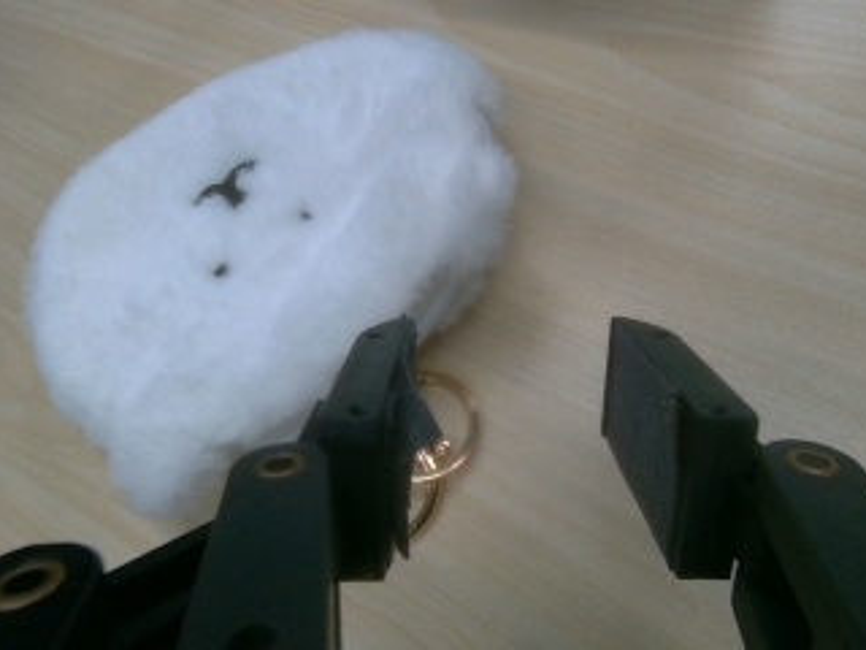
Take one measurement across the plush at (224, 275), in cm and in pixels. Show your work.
Real span ~ 14.2 cm
Opposite edges: (59, 407), (483, 71)
Span in pixels = sqrt((483 - 59)**2 + (407 - 71)**2) = 541 px
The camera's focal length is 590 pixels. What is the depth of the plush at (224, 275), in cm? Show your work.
Depth = focal length * real span / span in pixels = 590 * 14.2 / 541 = 15.5 cm
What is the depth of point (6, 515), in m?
0.177
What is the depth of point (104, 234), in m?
0.164
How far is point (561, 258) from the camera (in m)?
0.161
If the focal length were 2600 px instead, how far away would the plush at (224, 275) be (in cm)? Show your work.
Depth = focal length * real span / span in pixels = 2600 * 14.2 / 541 = 68.2 cm
